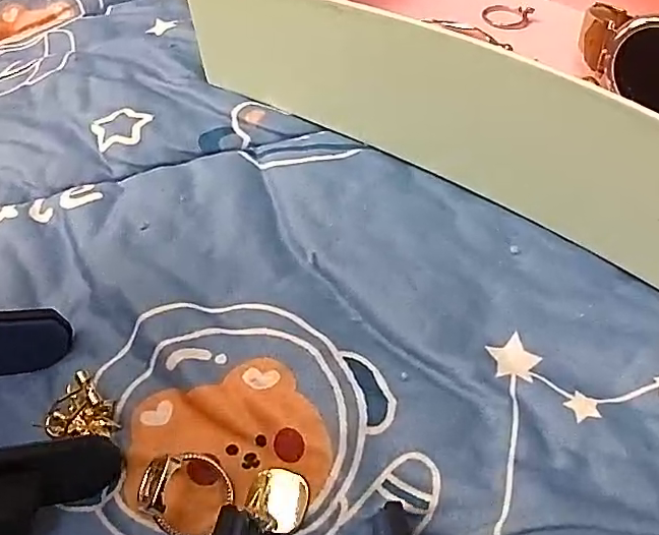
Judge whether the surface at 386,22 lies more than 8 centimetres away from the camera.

Yes.

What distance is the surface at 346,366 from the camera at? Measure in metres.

I'd say 0.139 metres.

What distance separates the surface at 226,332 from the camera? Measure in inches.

The depth is 5.8 inches.

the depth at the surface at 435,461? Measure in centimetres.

Looks like 12.3 centimetres.

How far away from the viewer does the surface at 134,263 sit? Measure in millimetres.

164 millimetres or so.

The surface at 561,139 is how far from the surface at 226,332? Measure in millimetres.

Close to 95 millimetres.

